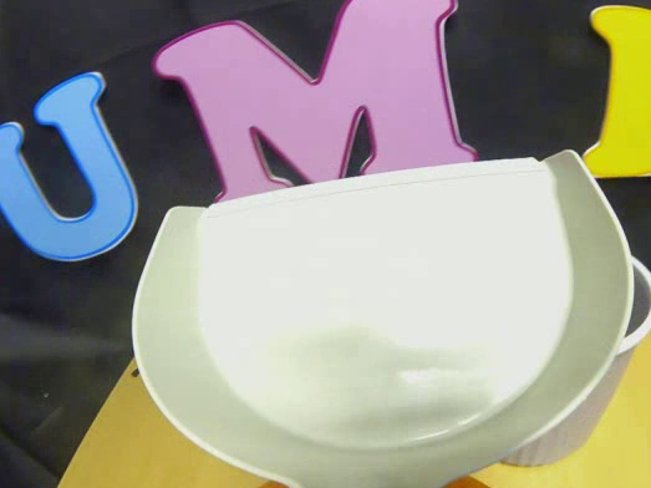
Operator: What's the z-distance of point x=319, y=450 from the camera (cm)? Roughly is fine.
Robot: 14
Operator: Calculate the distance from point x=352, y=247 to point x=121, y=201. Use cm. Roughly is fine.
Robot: 28
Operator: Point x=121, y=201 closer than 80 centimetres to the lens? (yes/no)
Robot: Yes
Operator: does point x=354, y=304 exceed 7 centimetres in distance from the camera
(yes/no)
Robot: Yes
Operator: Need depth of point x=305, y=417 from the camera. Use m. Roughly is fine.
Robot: 0.15
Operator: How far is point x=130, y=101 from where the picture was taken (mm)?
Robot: 297
